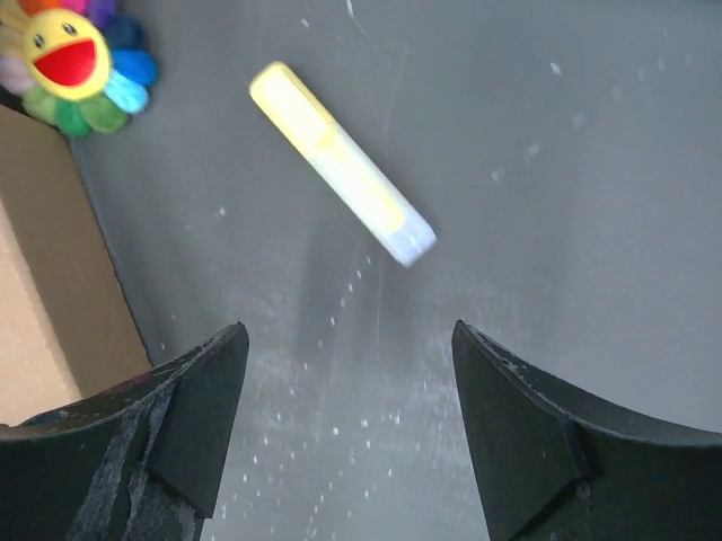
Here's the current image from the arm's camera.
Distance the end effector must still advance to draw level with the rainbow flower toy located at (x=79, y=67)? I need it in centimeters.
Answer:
approximately 12.8 centimeters
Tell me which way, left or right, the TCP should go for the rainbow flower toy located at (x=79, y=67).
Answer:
left
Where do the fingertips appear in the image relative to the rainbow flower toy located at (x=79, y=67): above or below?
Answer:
below
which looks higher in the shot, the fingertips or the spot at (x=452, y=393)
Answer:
the fingertips
